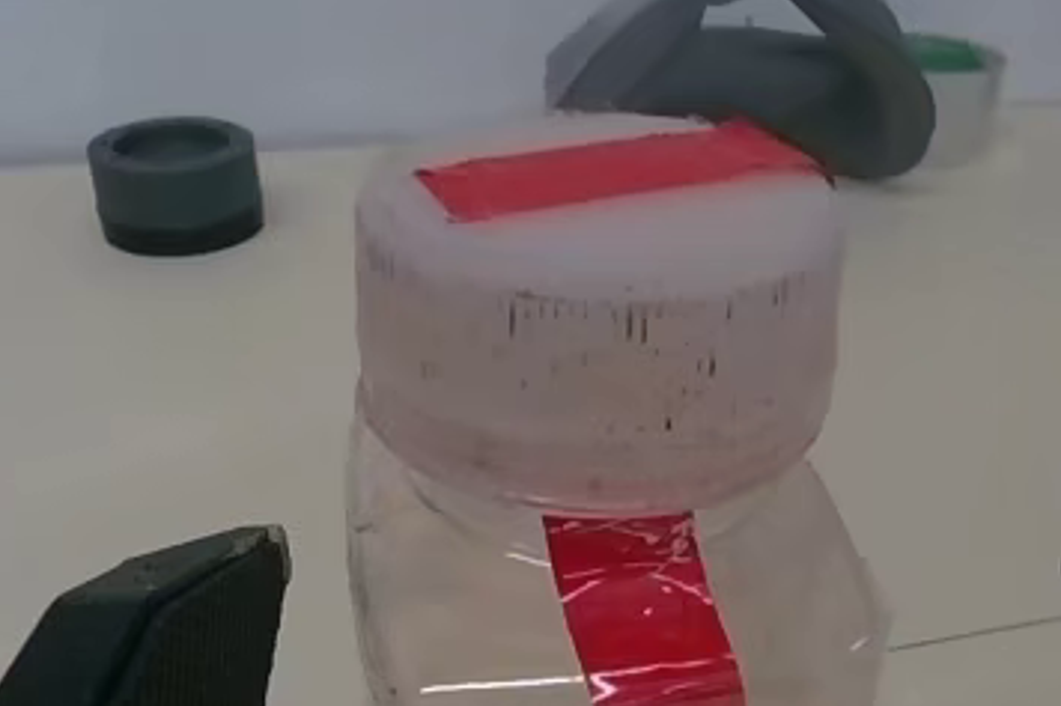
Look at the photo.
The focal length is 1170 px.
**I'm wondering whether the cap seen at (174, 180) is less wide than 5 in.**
yes

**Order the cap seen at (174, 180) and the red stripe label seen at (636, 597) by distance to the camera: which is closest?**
The red stripe label is closer to the camera.

